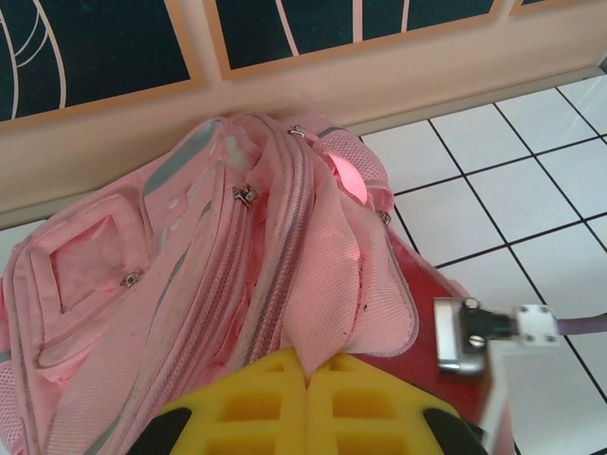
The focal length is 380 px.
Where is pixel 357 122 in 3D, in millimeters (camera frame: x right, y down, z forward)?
(74, -144, 505)

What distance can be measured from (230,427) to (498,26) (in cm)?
54.2

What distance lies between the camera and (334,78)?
0.443 m

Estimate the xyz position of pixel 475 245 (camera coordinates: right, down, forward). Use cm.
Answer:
(19.4, 1.7, 41.8)

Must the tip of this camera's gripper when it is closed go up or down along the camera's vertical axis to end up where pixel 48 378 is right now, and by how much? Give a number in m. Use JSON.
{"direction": "down", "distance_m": 0.084}

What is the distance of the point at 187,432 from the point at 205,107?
0.415m

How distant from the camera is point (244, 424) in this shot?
0.060 m

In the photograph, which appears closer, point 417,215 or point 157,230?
point 157,230

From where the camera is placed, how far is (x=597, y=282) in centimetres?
39.5

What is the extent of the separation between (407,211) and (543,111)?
0.854 feet

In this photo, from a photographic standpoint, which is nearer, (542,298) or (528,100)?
(542,298)

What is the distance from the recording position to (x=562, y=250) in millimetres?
412

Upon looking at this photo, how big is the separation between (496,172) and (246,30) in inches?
13.22

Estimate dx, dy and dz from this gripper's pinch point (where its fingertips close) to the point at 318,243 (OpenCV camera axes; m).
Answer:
(0.003, -0.030, 0.010)

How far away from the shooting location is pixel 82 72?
0.353 meters

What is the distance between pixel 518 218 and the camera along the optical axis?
1.419 ft

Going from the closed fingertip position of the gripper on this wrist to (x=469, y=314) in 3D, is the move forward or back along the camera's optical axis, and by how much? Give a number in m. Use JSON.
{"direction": "forward", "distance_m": 0.100}

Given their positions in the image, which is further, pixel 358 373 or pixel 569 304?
pixel 569 304

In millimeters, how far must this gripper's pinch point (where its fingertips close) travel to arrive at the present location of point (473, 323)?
132

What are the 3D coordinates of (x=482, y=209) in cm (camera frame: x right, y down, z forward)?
(21.2, -2.4, 43.9)

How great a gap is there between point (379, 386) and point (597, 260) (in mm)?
455

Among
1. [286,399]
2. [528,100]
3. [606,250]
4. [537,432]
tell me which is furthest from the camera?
[528,100]

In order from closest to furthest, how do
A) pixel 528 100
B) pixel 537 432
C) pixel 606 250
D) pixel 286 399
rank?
pixel 286 399 → pixel 537 432 → pixel 606 250 → pixel 528 100

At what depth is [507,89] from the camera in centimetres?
52.8

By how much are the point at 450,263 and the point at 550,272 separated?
0.107 meters

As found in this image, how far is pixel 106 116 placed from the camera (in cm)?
39.7

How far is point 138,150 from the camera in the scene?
1.463 feet
